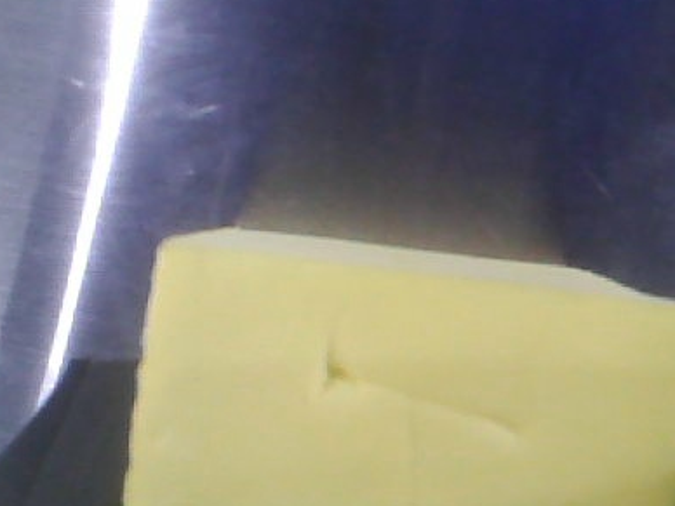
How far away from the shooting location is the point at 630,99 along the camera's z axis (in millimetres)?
143

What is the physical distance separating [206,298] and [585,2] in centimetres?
9.2

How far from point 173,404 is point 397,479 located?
0.02 metres

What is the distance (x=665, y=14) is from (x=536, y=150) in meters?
0.03

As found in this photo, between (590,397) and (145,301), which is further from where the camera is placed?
(145,301)

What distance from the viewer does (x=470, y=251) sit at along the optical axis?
0.486 ft

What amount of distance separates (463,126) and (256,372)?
0.256 feet

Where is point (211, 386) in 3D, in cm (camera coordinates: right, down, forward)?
(-1.1, 1.2, 7.8)

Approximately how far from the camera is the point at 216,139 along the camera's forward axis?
0.15m

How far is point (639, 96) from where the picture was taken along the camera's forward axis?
5.61 inches

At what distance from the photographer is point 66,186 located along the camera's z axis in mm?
145

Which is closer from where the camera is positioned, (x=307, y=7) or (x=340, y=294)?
(x=340, y=294)

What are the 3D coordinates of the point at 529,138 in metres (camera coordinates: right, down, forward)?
(0.033, -0.019, 0.144)

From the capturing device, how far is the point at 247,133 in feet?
0.48

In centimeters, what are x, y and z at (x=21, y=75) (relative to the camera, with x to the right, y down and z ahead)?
(-5.1, -2.9, 14.2)

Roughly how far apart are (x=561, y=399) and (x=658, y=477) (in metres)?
0.01

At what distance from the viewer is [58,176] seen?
0.475 ft

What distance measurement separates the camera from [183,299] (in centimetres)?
7.9

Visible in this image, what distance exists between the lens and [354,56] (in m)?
0.14

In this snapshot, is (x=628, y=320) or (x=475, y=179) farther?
(x=475, y=179)

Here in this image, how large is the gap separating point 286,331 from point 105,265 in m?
0.08
